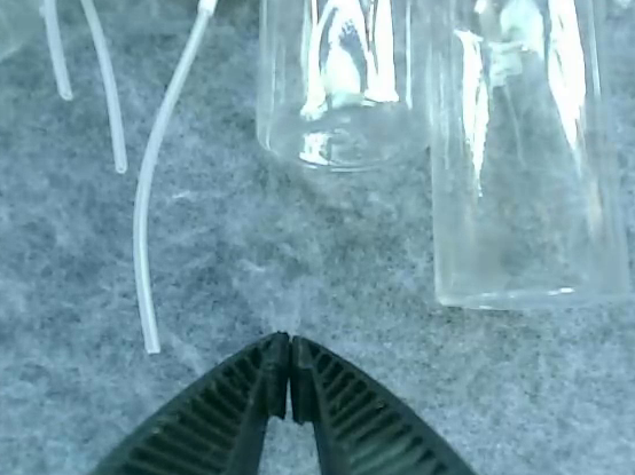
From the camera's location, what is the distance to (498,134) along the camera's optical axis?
14.8 centimetres

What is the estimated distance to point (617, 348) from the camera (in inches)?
5.43

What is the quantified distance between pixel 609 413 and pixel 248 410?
9.8cm

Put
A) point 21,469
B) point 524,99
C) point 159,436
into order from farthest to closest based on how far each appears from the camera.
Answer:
point 524,99 → point 21,469 → point 159,436

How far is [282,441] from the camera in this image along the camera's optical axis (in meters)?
0.132

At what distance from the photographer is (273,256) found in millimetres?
140

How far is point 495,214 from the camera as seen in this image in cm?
14.3

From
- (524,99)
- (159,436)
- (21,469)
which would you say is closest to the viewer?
(159,436)

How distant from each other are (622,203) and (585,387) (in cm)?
5.3

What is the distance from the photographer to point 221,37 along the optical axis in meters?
0.152

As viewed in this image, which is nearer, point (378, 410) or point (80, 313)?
point (378, 410)

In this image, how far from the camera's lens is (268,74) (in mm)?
150

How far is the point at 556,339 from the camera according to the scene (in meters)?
0.138

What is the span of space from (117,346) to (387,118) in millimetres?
96

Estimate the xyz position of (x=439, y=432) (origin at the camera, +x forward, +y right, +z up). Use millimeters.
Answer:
(134, 32, -51)

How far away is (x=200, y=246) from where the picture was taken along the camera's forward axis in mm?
140

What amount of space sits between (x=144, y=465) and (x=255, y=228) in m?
0.071

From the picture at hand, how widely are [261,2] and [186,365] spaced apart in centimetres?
10.5

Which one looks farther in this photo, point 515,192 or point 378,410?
point 515,192

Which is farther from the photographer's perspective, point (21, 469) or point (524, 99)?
point (524, 99)

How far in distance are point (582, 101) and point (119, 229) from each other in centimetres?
13.6

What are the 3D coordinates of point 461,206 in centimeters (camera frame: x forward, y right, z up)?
(14.4, 4.0, 0.9)

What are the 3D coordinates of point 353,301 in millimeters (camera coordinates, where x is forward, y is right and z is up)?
(139, 10, -17)
